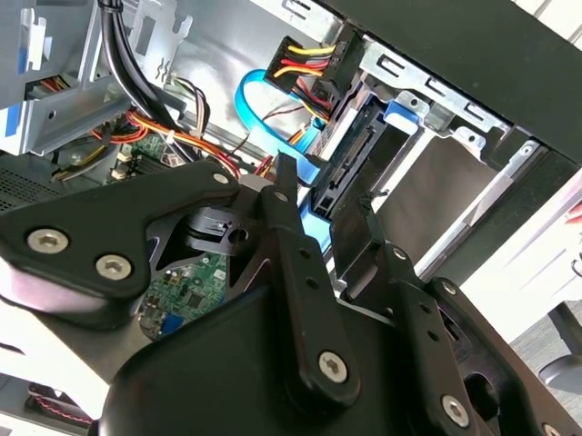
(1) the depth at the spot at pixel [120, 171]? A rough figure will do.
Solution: About 34 cm.
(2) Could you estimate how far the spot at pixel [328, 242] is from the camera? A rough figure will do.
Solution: About 22 cm.
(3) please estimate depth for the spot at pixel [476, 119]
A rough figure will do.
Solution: About 16 cm.
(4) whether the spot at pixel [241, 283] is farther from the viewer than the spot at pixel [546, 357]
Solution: No.
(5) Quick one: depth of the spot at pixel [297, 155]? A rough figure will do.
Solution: About 16 cm.
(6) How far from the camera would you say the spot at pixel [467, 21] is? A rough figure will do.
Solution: About 14 cm.
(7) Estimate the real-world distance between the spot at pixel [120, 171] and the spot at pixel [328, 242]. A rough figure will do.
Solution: About 23 cm.
